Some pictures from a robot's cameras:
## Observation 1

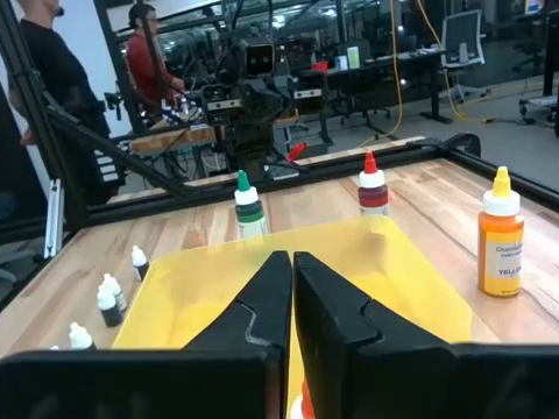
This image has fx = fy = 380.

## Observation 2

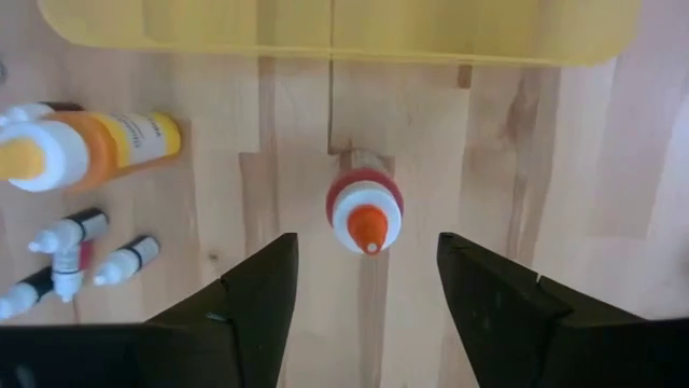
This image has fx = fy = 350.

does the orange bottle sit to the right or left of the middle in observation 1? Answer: Right.
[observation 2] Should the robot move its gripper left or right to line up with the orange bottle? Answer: Left.
